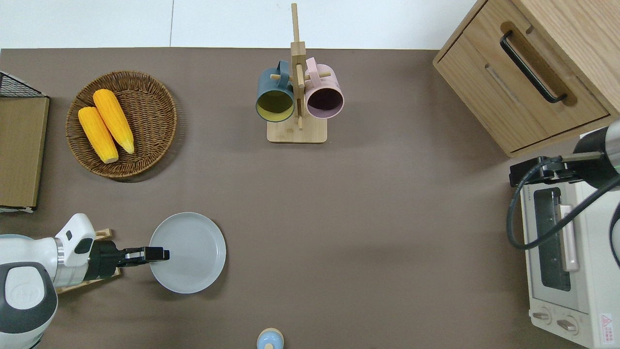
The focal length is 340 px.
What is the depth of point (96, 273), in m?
0.617
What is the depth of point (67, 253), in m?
0.569
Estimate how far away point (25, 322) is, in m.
0.466
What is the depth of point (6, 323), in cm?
45.2
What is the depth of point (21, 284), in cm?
48.4
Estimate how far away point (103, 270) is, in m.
0.626
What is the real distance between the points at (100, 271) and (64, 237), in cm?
8.8
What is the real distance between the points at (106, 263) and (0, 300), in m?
0.176
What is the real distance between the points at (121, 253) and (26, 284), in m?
0.170
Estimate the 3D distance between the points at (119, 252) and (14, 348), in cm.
20.4
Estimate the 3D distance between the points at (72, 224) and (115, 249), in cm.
9.0
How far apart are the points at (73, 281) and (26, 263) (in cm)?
9.0
